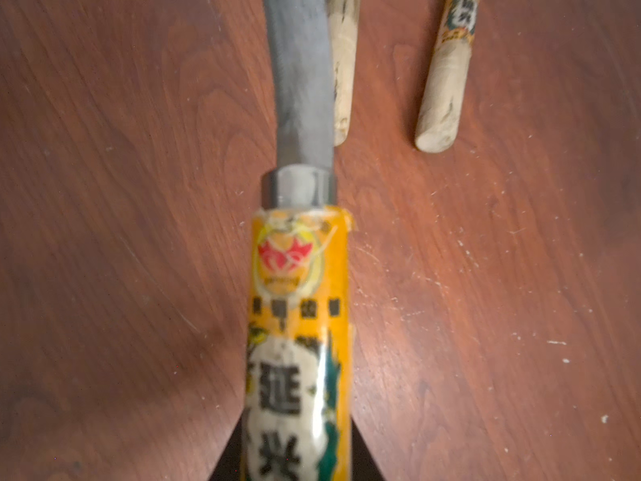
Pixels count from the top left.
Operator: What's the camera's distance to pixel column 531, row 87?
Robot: 240 mm.
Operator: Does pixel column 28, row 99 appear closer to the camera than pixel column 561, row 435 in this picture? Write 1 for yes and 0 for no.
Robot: 1
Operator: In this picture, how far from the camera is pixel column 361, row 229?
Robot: 172 mm.
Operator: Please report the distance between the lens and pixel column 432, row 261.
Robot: 187 mm.
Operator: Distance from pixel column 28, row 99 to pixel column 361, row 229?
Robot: 183 mm.
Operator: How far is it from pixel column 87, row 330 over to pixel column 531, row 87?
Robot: 344 mm.
